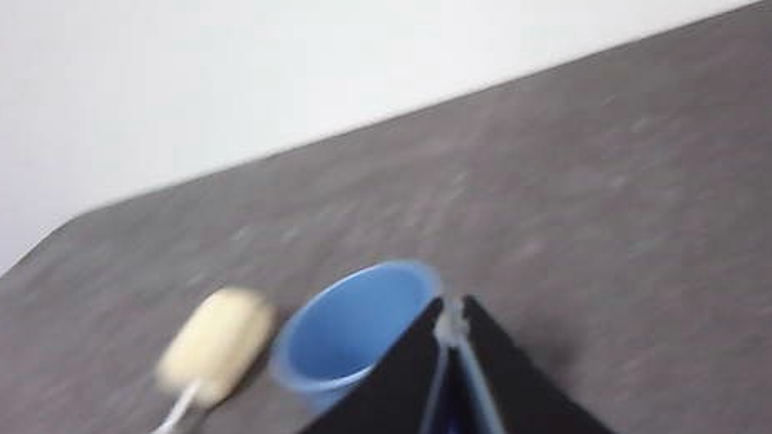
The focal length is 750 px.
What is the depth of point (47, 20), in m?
0.918
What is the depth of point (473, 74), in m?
0.842
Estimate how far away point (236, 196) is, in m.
0.886
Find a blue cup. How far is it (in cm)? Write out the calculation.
Position in the image: (330, 344)
Endpoints: (287, 387), (415, 260)
Size in the image = √((415 - 287)² + (387 - 260)²) = 180 px
Actual size ≈ 8.5 cm
Distance from the camera = focal length × actual size / size in the image = 750 × 8.5 / 180 = 35.4 cm
